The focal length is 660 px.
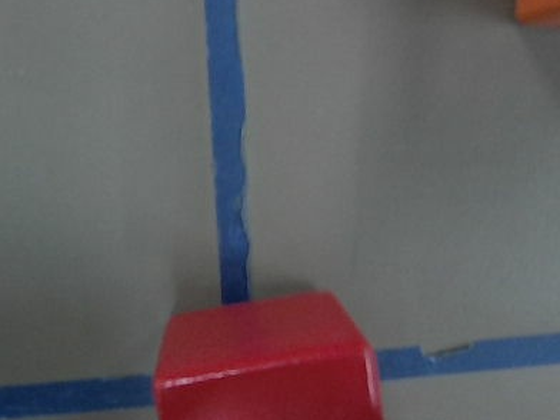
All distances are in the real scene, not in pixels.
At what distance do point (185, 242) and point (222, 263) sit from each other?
1.3 cm

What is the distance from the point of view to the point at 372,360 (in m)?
0.150

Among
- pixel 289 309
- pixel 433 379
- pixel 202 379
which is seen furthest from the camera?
pixel 433 379

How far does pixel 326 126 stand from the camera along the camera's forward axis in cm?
19.1

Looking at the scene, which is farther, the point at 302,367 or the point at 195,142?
the point at 195,142

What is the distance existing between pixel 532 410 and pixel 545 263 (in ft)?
0.155

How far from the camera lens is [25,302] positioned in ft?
0.600

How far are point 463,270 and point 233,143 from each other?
0.079 m

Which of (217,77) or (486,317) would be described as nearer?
(217,77)

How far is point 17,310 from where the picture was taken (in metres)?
0.183

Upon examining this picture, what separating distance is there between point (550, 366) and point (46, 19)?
0.595ft

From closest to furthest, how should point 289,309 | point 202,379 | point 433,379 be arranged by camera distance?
1. point 202,379
2. point 289,309
3. point 433,379

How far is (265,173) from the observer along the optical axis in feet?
0.622

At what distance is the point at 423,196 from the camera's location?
0.652ft

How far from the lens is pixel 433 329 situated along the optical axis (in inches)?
8.06

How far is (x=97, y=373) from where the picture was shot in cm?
18.9

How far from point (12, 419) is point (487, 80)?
169 millimetres

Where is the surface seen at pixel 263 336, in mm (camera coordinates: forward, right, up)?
(158, -4, -30)

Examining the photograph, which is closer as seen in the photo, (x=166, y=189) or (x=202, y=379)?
(x=202, y=379)

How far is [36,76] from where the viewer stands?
0.574ft

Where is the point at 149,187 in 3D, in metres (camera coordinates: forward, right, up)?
(0.185, -0.037, 0.006)

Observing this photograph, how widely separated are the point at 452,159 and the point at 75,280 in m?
0.115

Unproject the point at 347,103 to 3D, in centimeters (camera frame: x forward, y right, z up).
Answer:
(19.1, 1.9, 3.0)
